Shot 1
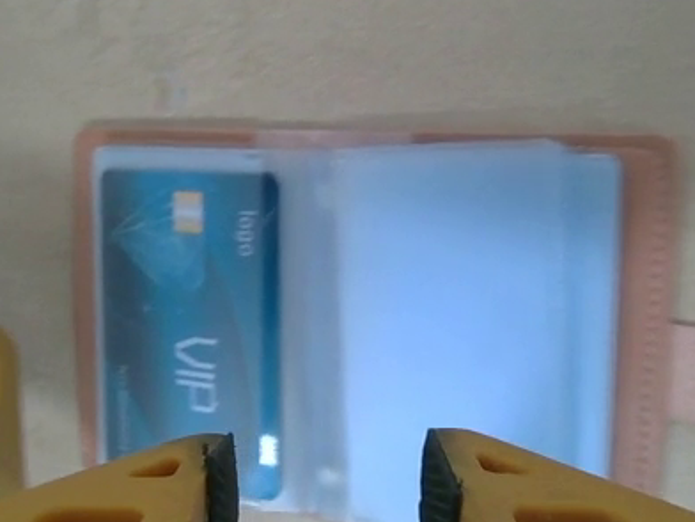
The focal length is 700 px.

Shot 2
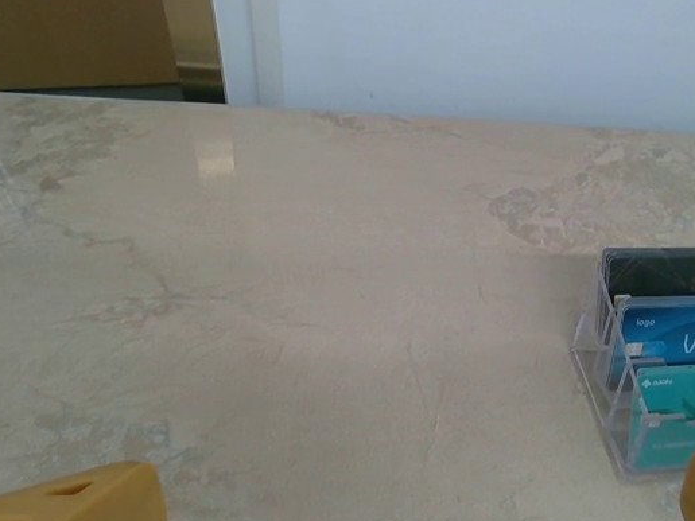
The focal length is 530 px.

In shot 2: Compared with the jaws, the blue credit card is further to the right in the image.
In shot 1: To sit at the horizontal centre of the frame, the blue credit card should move right.
